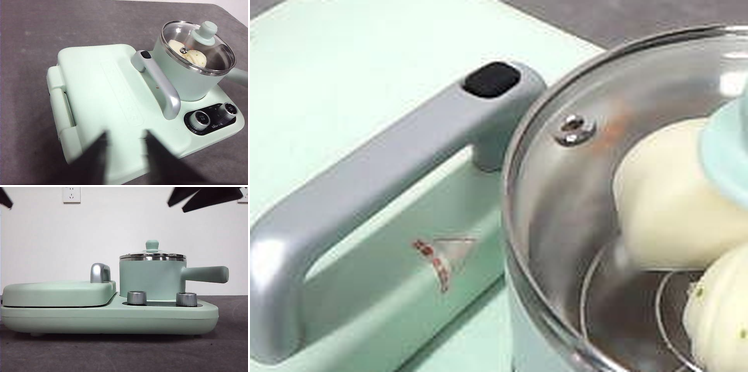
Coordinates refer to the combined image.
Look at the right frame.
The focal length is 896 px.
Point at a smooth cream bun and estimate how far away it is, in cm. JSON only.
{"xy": [673, 188], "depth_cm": 28.7}
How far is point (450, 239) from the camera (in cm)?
31.7
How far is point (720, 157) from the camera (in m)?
0.24
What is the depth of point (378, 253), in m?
0.30
